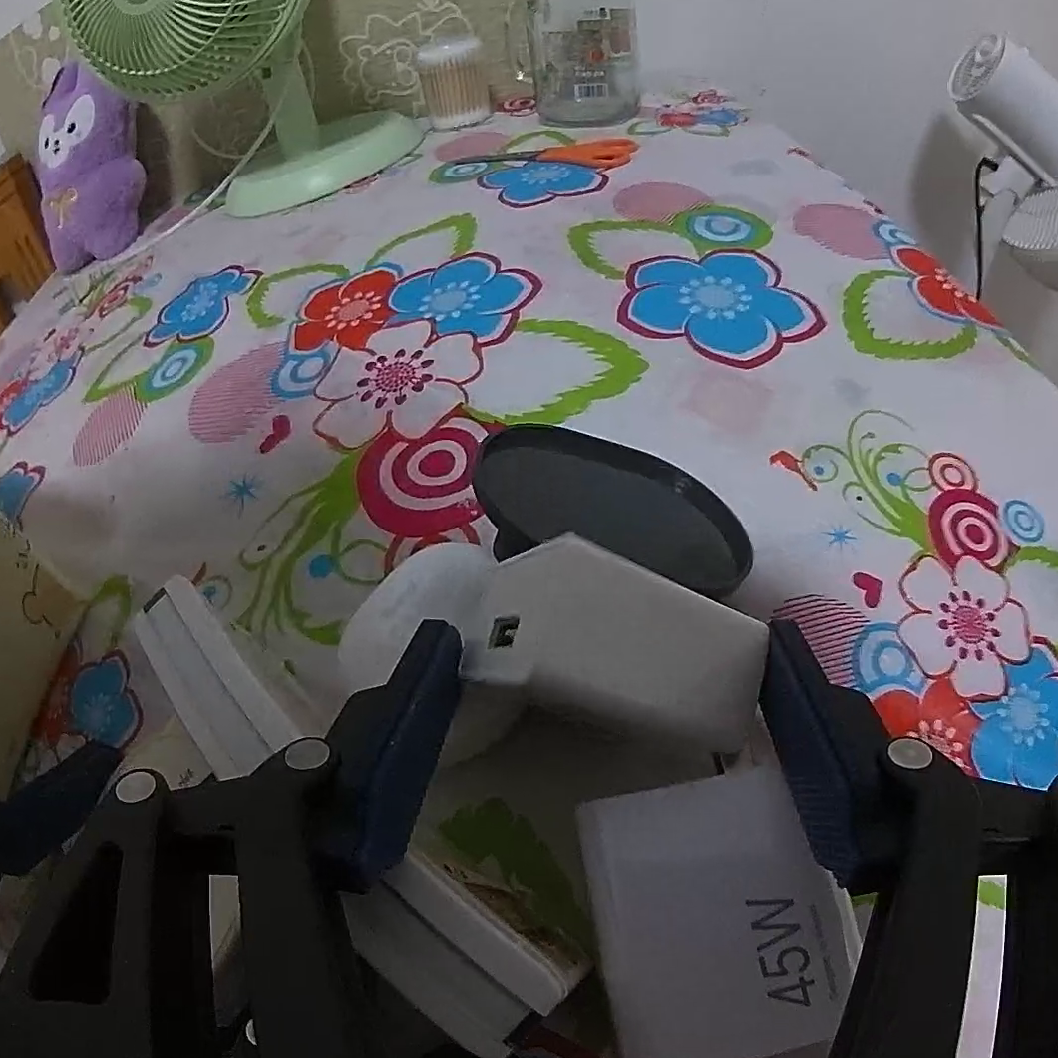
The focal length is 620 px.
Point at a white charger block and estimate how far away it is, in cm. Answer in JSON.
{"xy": [599, 638], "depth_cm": 9.5}
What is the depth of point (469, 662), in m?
0.106
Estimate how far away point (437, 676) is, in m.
0.099
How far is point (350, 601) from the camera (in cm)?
16.2
